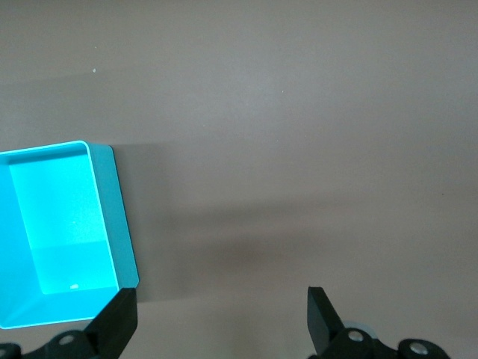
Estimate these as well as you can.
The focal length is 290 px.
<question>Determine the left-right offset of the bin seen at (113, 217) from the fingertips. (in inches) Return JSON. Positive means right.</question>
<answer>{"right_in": -9.0}</answer>
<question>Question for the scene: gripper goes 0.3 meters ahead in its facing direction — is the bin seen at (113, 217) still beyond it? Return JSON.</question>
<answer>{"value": true}</answer>
